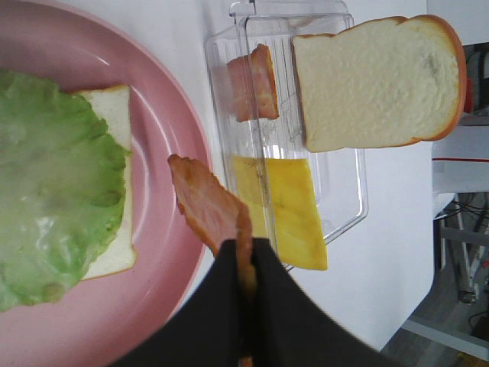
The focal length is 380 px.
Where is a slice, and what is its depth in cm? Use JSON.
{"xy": [383, 82], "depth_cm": 30.3}
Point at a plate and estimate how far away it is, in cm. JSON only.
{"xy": [50, 40], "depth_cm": 20.0}
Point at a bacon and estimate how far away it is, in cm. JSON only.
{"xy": [262, 65], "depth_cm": 22.9}
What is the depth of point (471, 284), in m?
2.606
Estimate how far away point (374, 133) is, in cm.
31.8
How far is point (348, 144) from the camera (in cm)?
33.8
